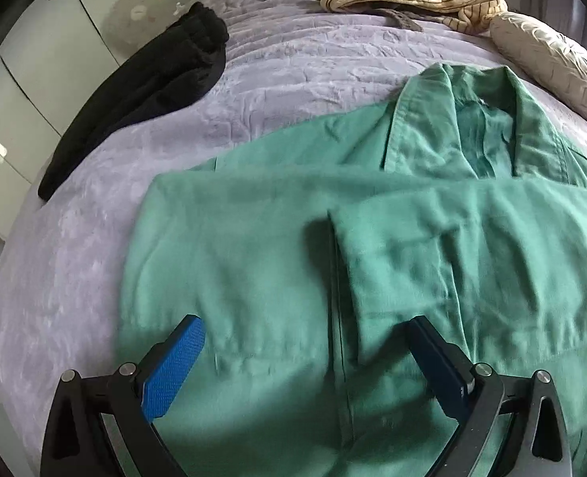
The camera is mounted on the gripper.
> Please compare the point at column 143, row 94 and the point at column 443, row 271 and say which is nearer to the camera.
That's the point at column 443, row 271.
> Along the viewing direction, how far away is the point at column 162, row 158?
It's 21.9 cm away.
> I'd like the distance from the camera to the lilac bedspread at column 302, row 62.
I'd say 27.0 cm.
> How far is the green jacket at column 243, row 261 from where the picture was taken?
14.1 cm.
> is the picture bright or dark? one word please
bright
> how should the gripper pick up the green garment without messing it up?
pinch a folded edge gently and lift it slowly so the layers stay together.
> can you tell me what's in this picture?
a green garment, partly folded, lies on a pale lilac cover between two black gripper fingers, with other bits of fabric around the edges.
